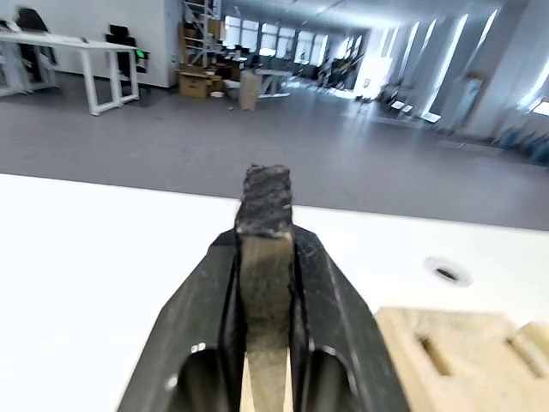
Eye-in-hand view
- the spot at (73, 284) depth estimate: 25.4 cm
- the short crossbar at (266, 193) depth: 7.0 cm
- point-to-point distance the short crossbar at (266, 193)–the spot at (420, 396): 22.2 cm
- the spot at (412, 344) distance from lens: 22.6 cm
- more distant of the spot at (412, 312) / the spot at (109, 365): the spot at (412, 312)
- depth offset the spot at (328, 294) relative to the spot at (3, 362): -12.7 cm
